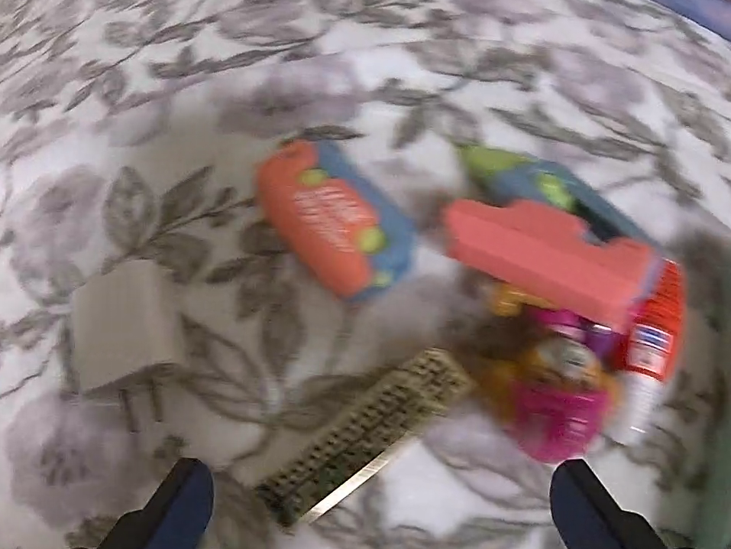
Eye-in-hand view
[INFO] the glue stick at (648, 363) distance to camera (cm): 15.2
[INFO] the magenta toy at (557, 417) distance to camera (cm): 13.2
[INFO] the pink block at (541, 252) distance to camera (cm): 13.9
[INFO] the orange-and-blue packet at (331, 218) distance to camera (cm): 16.6
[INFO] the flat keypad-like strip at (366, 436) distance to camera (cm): 14.9
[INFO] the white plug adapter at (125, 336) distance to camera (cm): 14.8
